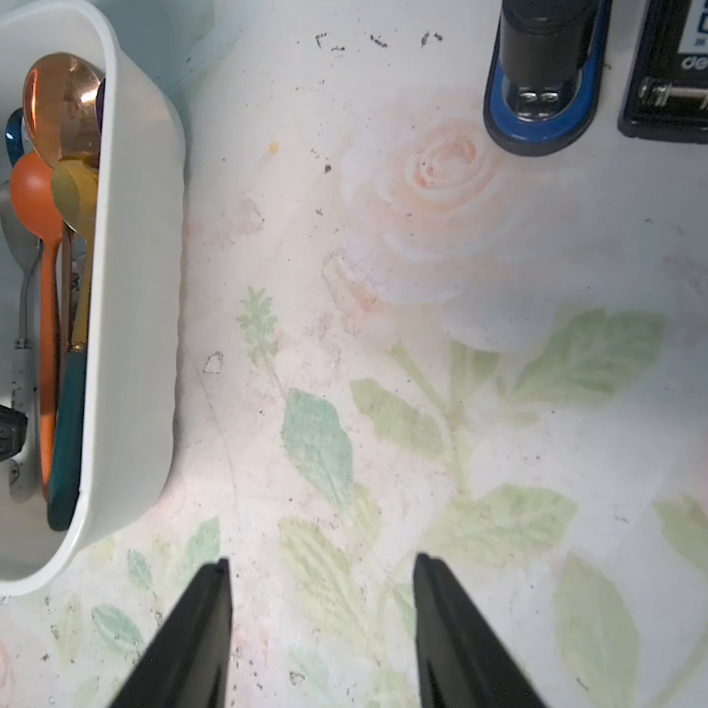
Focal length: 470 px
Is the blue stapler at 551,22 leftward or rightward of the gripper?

right

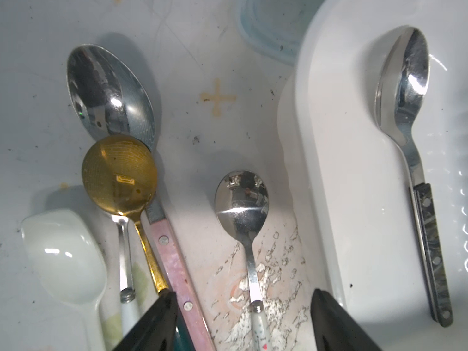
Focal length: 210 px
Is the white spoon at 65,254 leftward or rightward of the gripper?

left

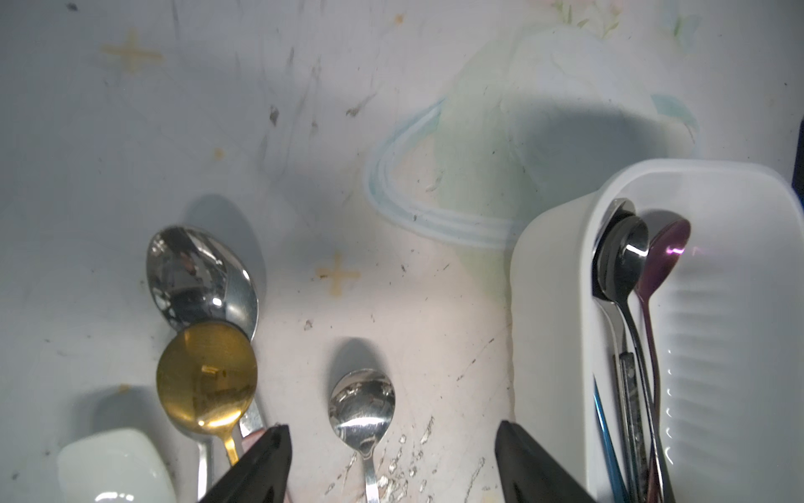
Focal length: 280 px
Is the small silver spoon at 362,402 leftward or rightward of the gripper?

left

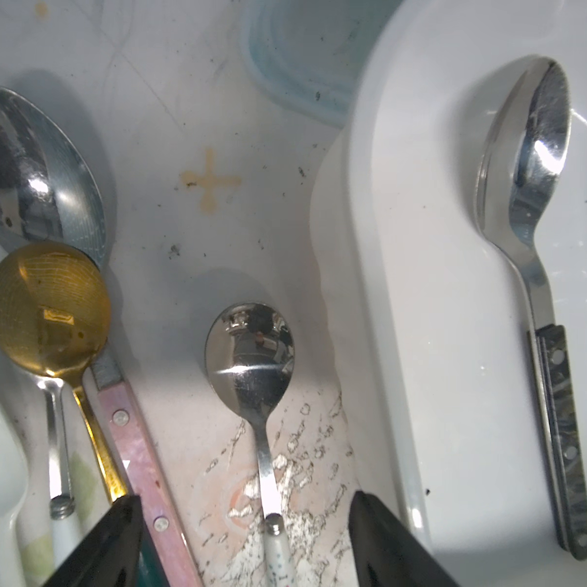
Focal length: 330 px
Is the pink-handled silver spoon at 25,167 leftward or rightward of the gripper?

left

